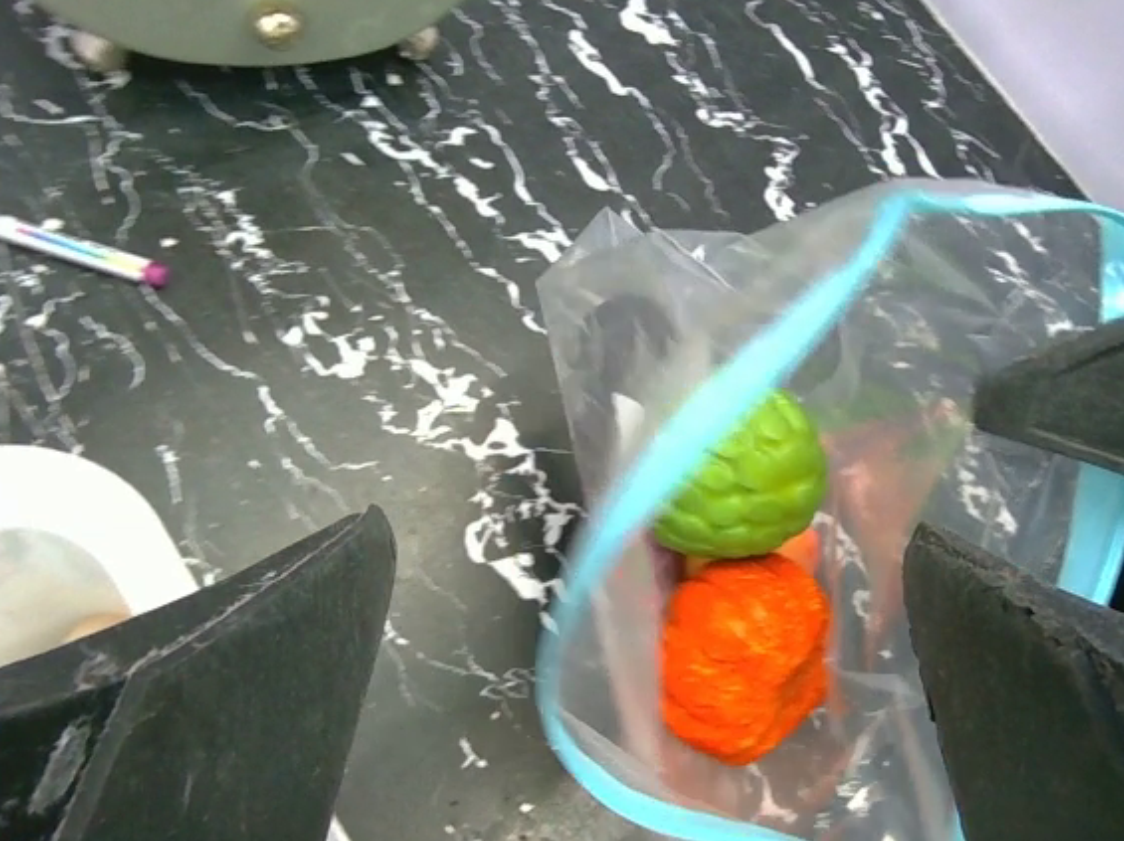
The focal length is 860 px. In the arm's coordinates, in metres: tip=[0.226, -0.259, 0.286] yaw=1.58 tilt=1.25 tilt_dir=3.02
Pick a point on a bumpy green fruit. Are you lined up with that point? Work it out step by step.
Bumpy green fruit: pixel (749, 500)
Spot straight below the gripper: (431, 662)
Error right in the picture: about 0.080 m
Error up in the picture: about 0.044 m
Picture right, in the arm's axes = (cos(yaw), sin(yaw)) = (cos(1.58), sin(1.58)) = (-0.009, 1.000)
Picture up, in the arm's axes = (-sin(yaw), cos(yaw)) = (-1.000, -0.009)
Move = error right * picture right + error up * picture up = 0.080 * (-0.009, 1.000) + 0.044 * (-1.000, -0.009) = (-0.045, 0.080) m
New position = tip + move = (0.226, -0.259) + (-0.045, 0.080) = (0.181, -0.179) m
Distance to move = sqrt((-0.045)^2 + 0.080^2) = 0.092 m
Lined up (within 0.02 m)? 0.092 >= 0.02, so no
